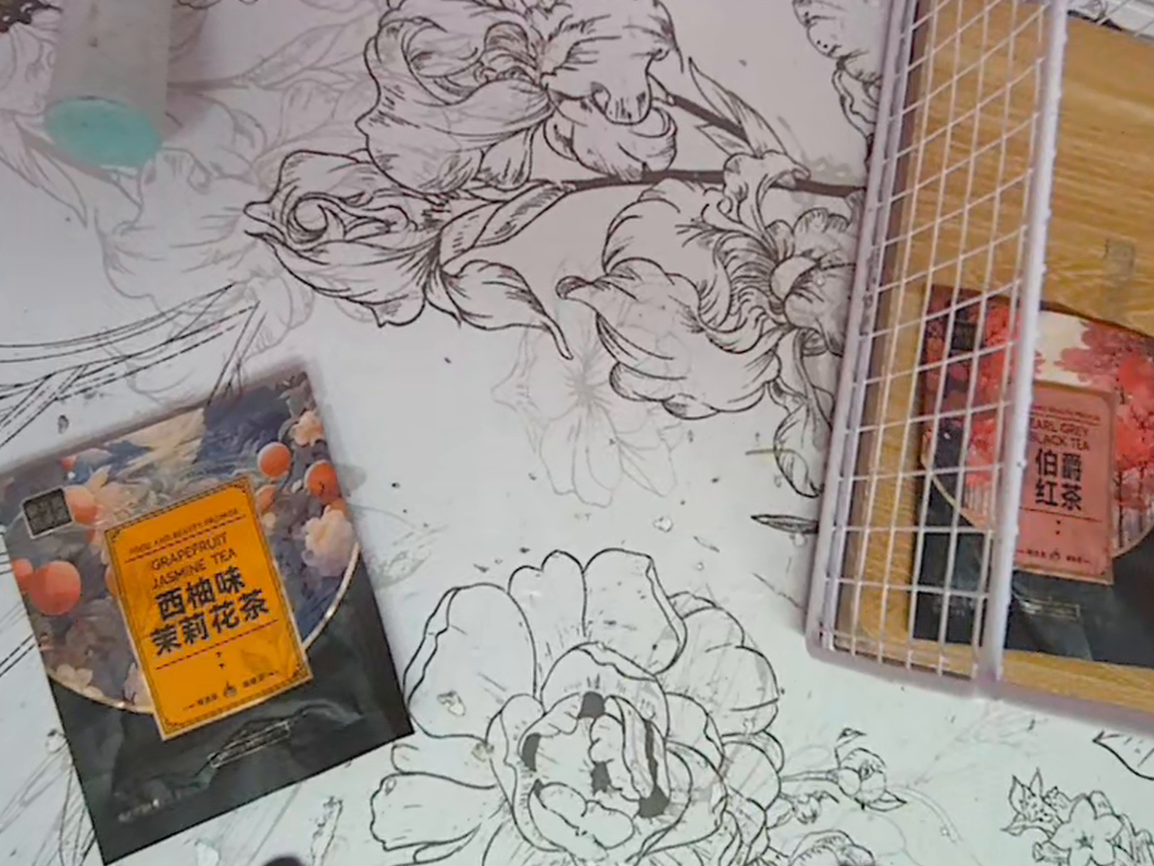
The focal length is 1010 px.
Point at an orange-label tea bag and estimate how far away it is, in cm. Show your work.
Location: (196, 584)
Edge pixels: (130, 633), (281, 584)
Size in pixels = sqrt((281 - 130)^2 + (633 - 584)^2) = 159 px
Physical size: about 3.7 cm
Depth = focal length * physical size / size in pixels = 1010 * 3.7 / 159 = 23.5 cm
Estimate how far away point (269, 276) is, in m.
0.27
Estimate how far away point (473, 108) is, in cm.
28.4
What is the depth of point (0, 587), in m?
0.24
